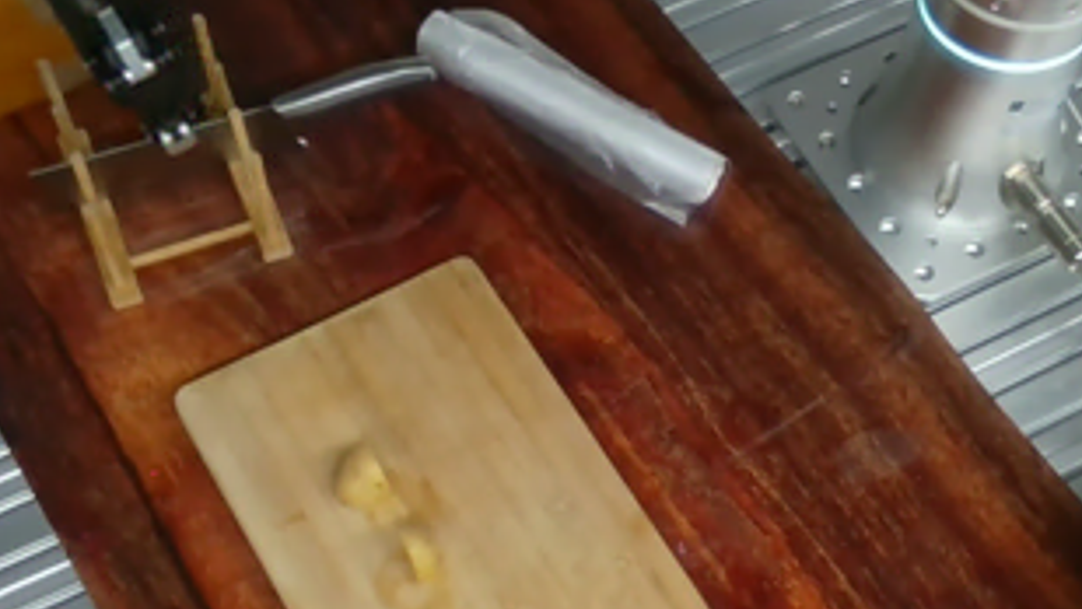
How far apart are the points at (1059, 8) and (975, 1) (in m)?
0.053
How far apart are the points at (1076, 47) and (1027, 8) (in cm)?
7.0
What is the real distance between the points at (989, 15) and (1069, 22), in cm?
5.3
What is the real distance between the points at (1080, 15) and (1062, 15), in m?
0.016
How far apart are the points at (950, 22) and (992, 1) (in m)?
0.043
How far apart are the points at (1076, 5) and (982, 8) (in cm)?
5.9
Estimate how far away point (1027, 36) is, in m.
1.054
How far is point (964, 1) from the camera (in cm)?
105.2
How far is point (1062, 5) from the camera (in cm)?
103.0
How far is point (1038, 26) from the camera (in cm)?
104.5
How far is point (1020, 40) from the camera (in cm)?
105.8
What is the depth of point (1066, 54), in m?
1.081
